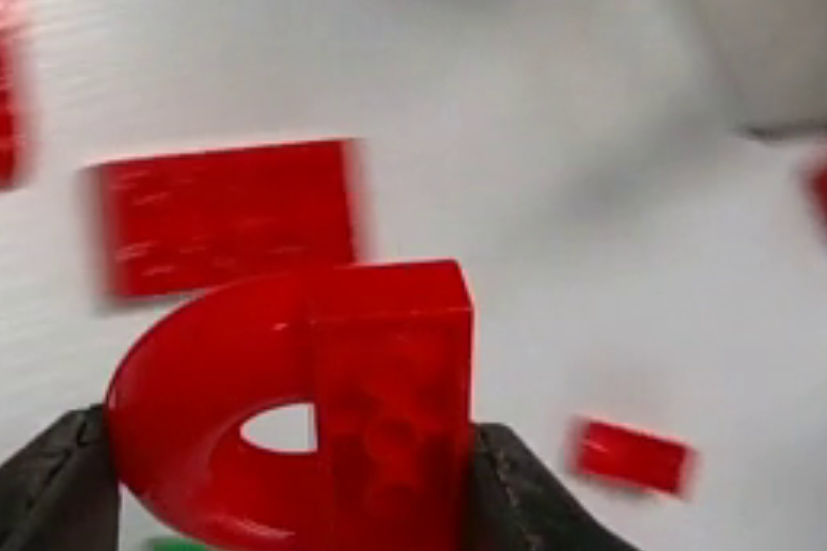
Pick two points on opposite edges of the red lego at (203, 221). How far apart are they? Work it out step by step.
Actual size: about 6.3 cm
Edge pixels: (100, 233), (351, 206)
Size in pixels = sqrt((351 - 100)^2 + (233 - 206)^2) = 252 px
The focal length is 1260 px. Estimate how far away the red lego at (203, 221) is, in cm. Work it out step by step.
Depth = focal length * actual size / size in pixels = 1260 * 6.3 / 252 = 31.5 cm
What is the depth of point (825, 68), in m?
0.245
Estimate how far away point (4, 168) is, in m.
0.282
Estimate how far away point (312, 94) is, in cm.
32.8
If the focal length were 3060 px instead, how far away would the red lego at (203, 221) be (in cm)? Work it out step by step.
Depth = focal length * actual size / size in pixels = 3060 * 6.3 / 252 = 76.5 cm
